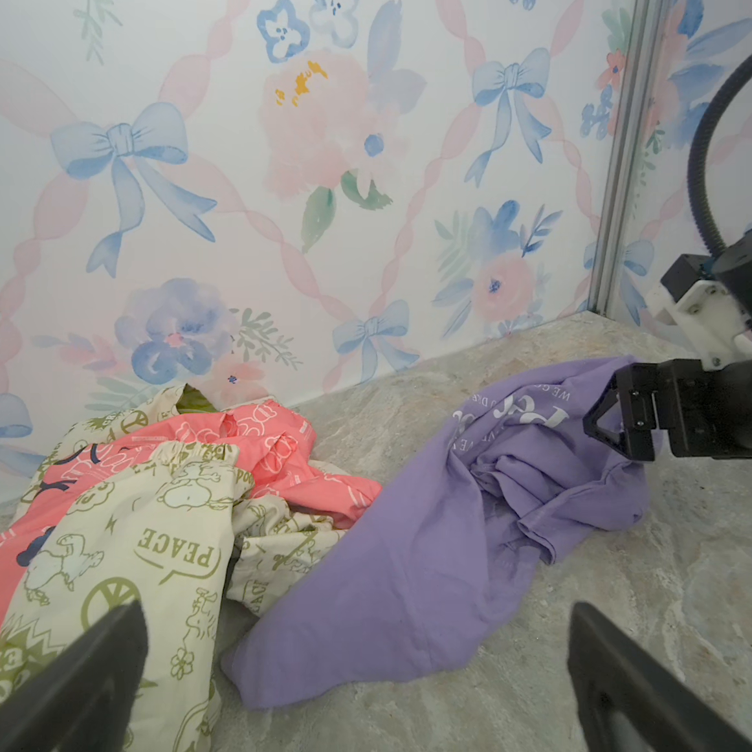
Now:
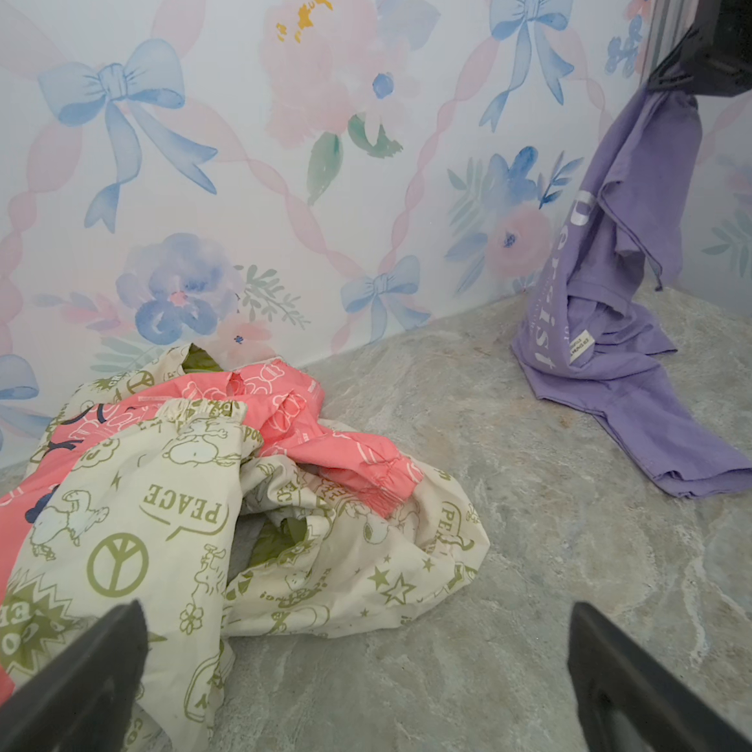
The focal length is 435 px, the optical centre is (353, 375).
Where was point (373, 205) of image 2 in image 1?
[364, 253]
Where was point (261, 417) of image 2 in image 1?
[253, 459]
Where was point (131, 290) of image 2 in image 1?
[129, 332]
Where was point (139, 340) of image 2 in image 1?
[134, 379]
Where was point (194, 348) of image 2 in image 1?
[188, 388]
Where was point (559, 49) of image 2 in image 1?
[537, 114]
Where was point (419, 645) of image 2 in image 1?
[406, 691]
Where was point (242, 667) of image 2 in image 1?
[229, 715]
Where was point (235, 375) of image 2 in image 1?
[228, 416]
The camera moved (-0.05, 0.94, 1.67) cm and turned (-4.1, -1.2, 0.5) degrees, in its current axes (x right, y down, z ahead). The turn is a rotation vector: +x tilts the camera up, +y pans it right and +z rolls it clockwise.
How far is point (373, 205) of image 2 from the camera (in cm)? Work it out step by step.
Same point in image 1: (364, 253)
Lens distortion: small, but non-square pixels can throw off triangulation
Estimated depth ≈ 64.2 cm
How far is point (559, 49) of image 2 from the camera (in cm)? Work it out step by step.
Same point in image 1: (537, 114)
Lens distortion: small, but non-square pixels can throw off triangulation
Estimated depth ≈ 64.9 cm
